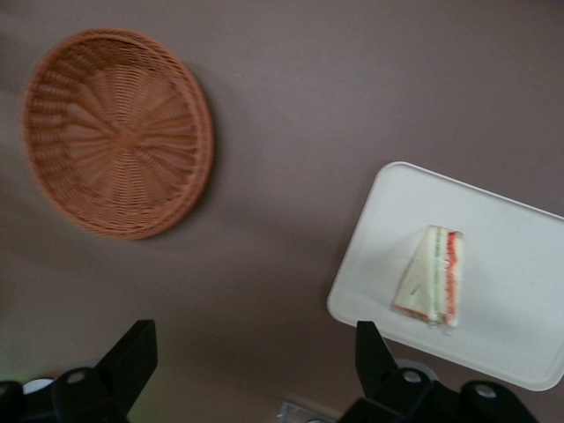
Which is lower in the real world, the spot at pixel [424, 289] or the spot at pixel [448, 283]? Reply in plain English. The one that's lower is the spot at pixel [424, 289].
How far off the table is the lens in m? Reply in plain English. The lens's height over the table is 0.518 m.
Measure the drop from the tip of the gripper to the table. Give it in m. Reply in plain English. The tool tip's height over the table is 0.369 m.
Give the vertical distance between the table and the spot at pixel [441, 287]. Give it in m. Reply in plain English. The spot at pixel [441, 287] is 0.091 m above the table.
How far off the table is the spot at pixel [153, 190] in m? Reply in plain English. Measured up from the table, the spot at pixel [153, 190] is at 0.015 m.
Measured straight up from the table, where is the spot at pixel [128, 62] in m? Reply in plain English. Relative to the table, the height of the spot at pixel [128, 62] is 0.019 m.
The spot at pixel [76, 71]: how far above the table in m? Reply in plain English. The spot at pixel [76, 71] is 0.027 m above the table.
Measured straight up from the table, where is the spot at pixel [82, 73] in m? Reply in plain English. The spot at pixel [82, 73] is 0.021 m above the table.
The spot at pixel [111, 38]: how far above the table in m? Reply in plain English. Relative to the table, the height of the spot at pixel [111, 38] is 0.056 m.
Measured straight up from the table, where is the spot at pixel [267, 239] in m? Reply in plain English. Measured up from the table, the spot at pixel [267, 239] is at 0.000 m.
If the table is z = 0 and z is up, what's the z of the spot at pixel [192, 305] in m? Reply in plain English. Relative to the table, the height of the spot at pixel [192, 305] is 0.000 m.
